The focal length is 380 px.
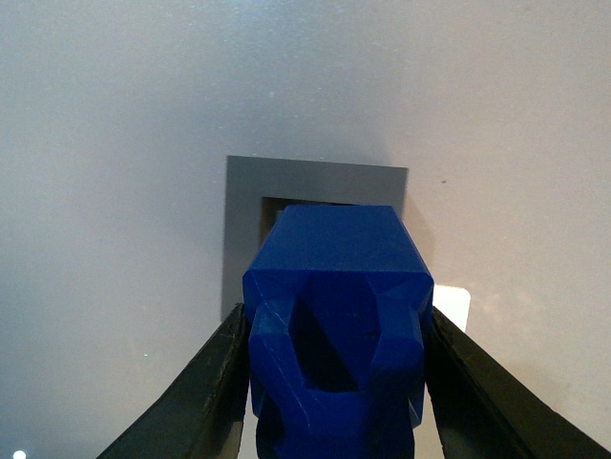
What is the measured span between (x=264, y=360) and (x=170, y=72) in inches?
10.18

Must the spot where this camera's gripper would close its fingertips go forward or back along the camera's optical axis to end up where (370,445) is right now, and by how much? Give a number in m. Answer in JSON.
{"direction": "back", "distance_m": 0.026}

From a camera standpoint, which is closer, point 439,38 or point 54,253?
point 439,38

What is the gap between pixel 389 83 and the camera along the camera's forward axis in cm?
25.2

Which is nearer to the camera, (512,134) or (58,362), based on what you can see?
(512,134)

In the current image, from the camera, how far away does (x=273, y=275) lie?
8.8 cm

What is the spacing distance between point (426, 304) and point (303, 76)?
0.215 m

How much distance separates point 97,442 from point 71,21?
0.336 metres

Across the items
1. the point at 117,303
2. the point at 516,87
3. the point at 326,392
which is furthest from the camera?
the point at 117,303

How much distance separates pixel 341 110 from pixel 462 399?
217 mm

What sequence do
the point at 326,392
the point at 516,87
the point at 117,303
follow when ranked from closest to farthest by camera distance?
the point at 326,392 < the point at 516,87 < the point at 117,303

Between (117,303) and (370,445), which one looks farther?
(117,303)

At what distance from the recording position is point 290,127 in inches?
10.43

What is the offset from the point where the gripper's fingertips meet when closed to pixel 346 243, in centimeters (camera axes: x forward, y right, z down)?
(0.6, 0.3, -2.0)

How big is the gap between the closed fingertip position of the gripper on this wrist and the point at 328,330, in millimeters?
12

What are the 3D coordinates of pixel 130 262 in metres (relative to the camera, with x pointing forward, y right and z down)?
(0.294, -0.136, 0.022)

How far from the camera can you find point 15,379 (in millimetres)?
322

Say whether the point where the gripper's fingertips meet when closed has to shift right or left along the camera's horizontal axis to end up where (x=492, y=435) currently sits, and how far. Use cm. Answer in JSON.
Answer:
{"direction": "right", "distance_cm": 2.6}

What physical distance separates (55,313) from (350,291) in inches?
12.35

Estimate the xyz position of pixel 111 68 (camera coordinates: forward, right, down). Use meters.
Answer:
(0.279, -0.144, -0.123)

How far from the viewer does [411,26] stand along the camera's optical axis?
0.805 ft

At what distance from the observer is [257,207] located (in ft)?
0.635

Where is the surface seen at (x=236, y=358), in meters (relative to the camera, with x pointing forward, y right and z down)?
(0.077, -0.014, 0.025)

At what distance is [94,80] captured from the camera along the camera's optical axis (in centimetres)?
28.2

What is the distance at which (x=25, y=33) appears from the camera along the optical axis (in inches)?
11.23

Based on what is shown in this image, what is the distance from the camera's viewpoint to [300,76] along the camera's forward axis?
0.854 ft

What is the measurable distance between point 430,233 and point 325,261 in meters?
0.185
